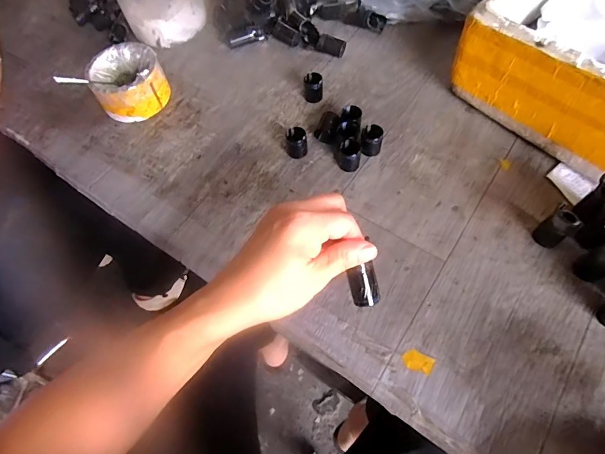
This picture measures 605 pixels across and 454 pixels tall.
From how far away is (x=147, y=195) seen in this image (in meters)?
0.42

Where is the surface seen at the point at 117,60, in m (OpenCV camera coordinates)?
(-0.230, -0.208, 0.470)

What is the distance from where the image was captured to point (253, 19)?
51.5 cm

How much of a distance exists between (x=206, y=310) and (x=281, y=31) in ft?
1.32

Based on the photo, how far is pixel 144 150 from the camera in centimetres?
45.2

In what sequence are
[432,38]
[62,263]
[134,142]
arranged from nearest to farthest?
[134,142] < [432,38] < [62,263]

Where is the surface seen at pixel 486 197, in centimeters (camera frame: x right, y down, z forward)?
(18.6, -3.1, 39.4)

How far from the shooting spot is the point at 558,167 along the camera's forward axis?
400mm

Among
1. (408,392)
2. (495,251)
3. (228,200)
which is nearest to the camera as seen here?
(408,392)

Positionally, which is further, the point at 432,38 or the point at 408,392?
the point at 432,38

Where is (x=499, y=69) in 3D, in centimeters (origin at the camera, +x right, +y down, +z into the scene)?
(19.6, -15.7, 38.4)

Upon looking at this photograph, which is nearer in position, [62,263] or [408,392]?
[408,392]

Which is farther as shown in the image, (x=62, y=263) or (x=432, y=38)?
(x=62, y=263)

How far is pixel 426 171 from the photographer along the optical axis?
412 millimetres

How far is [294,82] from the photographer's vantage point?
48.7cm

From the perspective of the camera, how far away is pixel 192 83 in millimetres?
494

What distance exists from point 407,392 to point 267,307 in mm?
141

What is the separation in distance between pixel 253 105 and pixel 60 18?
1.190 feet

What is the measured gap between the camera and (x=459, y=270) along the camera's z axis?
360 millimetres

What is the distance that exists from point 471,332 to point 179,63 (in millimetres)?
477

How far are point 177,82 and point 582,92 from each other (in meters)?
0.44

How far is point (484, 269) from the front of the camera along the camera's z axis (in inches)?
14.14

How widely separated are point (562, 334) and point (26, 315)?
740 millimetres
